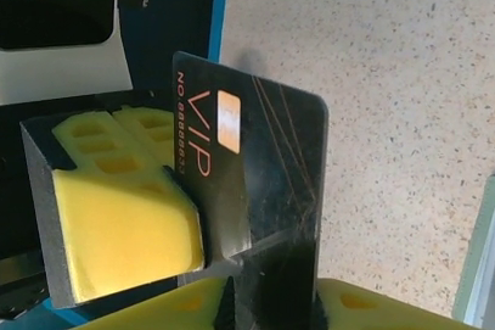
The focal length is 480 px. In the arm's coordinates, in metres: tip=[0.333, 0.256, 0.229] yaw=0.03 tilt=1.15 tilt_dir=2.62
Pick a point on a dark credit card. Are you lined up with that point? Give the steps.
Dark credit card: at (251, 133)
Spot straight below the gripper: (269, 300)
Error right in the picture: about 0.006 m, after correcting for the viewing angle (in raw pixels, the point is left of the landing spot)
Error up in the picture: about 0.033 m
Picture right, in the arm's axes = (cos(yaw), sin(yaw)) = (cos(0.03), sin(0.03)) = (1.000, 0.030)
Picture up, in the arm's axes = (-sin(yaw), cos(yaw)) = (-0.030, 1.000)
Move = error right * picture right + error up * picture up = 0.006 * (1.000, 0.030) + 0.033 * (-0.030, 1.000) = (0.005, 0.033) m
New position = tip + move = (0.333, 0.256) + (0.005, 0.033) = (0.338, 0.289) m
Length of the move = sqrt(0.005^2 + 0.033^2) = 0.033 m
Lined up (within 0.02 m)? 0.033 >= 0.02, so no
